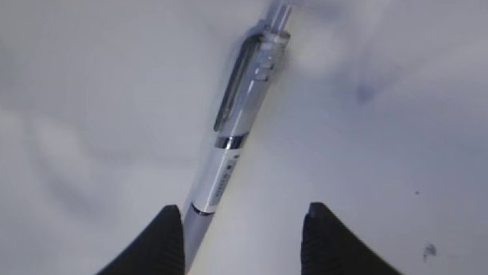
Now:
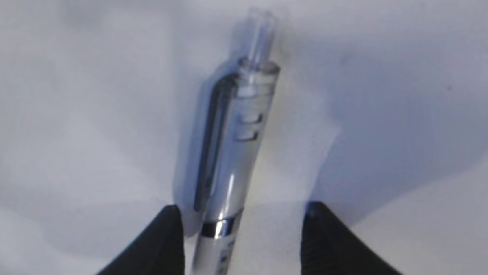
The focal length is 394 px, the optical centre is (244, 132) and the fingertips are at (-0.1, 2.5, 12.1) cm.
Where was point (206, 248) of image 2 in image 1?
[217, 156]
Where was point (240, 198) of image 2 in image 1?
[248, 122]
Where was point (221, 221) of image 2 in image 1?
[232, 137]
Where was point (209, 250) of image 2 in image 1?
[219, 158]
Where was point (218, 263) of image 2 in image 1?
[224, 169]
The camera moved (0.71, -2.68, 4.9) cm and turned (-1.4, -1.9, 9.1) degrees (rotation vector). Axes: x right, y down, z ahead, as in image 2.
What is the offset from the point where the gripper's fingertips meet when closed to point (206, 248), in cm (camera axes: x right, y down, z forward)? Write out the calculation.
In image 1: (217, 156)
Lens distortion: small
With the camera's turn undone = (217, 156) rotated by (1.4, 1.9, -9.1) degrees = (233, 149)
Shift in y = 149 - 248 = -99 px
Pixels from centre = 149 - 132 = 17 px
Depth = (focal length * move down - pixels from centre * move ahead) / shift = (394 * (-2.68) - 17 * 4.9) / (-99) = (-1055.92 - 83.3) / (-99) = -1139.22 / (-99) = 11.5 cm
Right of the camera = (x - centre x) * depth / focal length = (206 - 244) * 11.5 / 394 = -1.1 cm
Down from the camera = (y - centre y) * depth / focal length = (248 - 132) * 11.5 / 394 = 3.4 cm
From the fingertips = (right, down, depth) - fingertips = (-1.1, 3.4, 11.5) - (-0.1, 2.5, 12.1) = (-1.0, 0.9, -0.6) cm
Would the fingertips close on that exact spot? yes
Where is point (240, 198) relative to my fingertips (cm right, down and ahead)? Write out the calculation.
In image 1: (248, 122)
Lens distortion: small
With the camera's turn undone = (248, 122) rotated by (1.4, 1.9, -9.1) degrees = (259, 111)
Shift in y = 111 - 198 = -87 px
Pixels from centre = 111 - 132 = -21 px
Depth = (focal length * move down - pixels from centre * move ahead) / shift = (394 * (-2.68) - (-21) * 4.9) / (-87) = (-1055.92 - (-102.9)) / (-87) = -953.02 / (-87) = 11.0 cm
Right of the camera = (x - centre x) * depth / focal length = (240 - 244) * 11.0 / 394 = -0.1 cm
Down from the camera = (y - centre y) * depth / focal length = (198 - 132) * 11.0 / 394 = 1.8 cm
From the fingertips = (right, down, depth) - fingertips = (-0.1, 1.8, 11.0) - (-0.1, 2.5, 12.1) = (0.0, -0.7, -1.1) cm
Would the fingertips close on that exact spot? maybe
